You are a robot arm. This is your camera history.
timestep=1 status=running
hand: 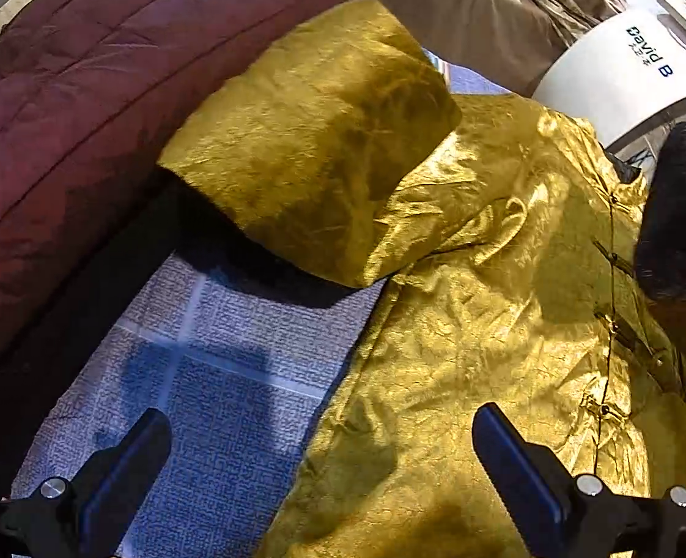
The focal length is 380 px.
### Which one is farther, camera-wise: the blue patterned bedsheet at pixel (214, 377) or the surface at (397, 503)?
The blue patterned bedsheet at pixel (214, 377).

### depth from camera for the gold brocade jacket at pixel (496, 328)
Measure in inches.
10.4 in.

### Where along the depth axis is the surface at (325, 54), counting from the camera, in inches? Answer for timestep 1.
5.2 in.

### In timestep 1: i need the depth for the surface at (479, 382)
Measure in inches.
9.6 in.

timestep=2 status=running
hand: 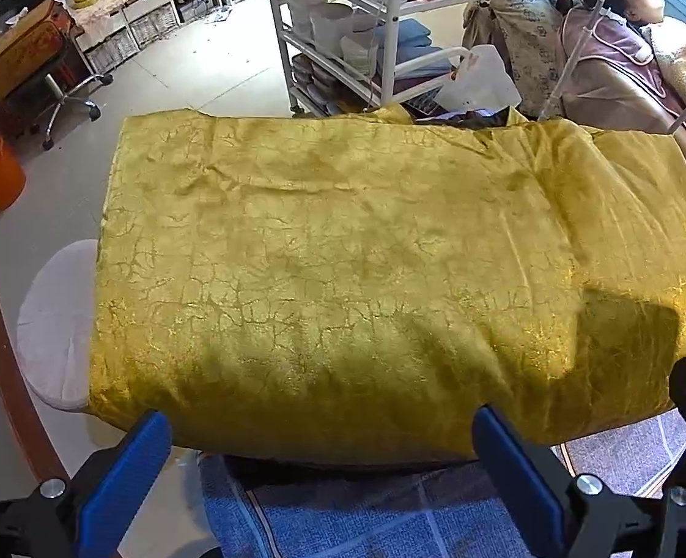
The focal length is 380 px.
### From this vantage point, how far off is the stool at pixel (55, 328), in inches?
21.1 in.

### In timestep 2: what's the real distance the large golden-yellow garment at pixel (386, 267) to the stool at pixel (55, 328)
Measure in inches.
25.5 in.

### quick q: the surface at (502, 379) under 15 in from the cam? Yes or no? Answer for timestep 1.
Yes.

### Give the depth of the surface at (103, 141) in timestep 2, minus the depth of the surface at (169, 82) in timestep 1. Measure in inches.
47.9 in.

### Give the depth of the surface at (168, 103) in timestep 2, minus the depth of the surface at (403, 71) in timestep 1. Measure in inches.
51.7 in.

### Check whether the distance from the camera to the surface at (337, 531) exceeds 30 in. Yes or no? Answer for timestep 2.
No.

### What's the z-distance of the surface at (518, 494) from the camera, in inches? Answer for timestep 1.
3.0 in.

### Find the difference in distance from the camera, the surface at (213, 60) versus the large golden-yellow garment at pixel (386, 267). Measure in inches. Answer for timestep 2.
53.6 in.

